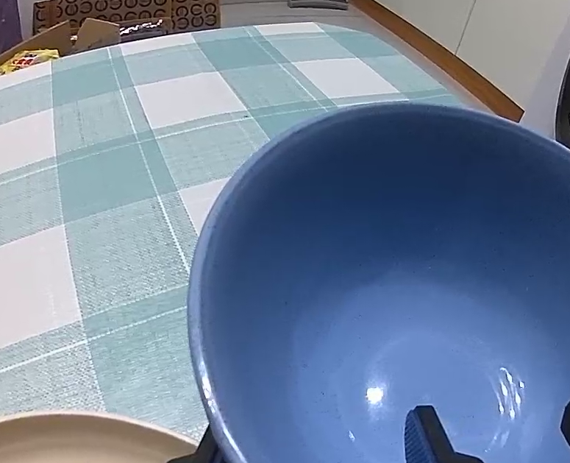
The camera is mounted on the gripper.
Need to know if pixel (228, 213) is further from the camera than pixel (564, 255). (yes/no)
no
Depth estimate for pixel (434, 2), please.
145.8 centimetres
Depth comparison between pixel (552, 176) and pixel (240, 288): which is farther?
pixel (552, 176)
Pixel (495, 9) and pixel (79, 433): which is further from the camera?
pixel (495, 9)
